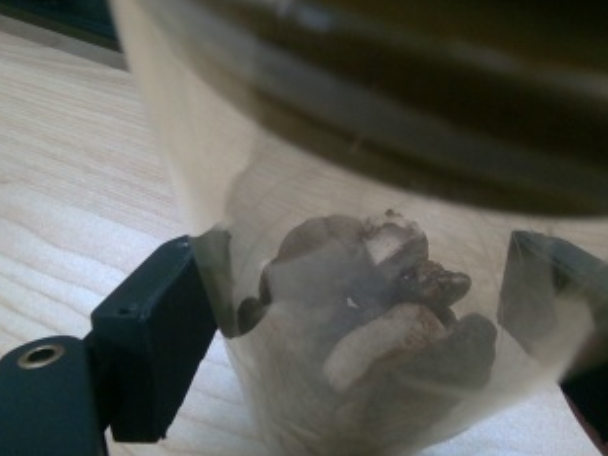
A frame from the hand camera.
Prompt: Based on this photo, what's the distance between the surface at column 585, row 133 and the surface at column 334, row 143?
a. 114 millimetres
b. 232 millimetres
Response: a.

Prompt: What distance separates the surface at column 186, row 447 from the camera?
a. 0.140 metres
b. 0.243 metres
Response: a.

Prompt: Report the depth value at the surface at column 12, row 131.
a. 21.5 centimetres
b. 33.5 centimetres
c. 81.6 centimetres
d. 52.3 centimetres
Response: a.

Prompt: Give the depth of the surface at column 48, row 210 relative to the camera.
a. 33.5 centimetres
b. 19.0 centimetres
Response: b.

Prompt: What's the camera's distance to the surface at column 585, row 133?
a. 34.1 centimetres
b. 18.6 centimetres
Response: b.

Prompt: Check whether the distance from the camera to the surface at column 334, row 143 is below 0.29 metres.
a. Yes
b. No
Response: a.

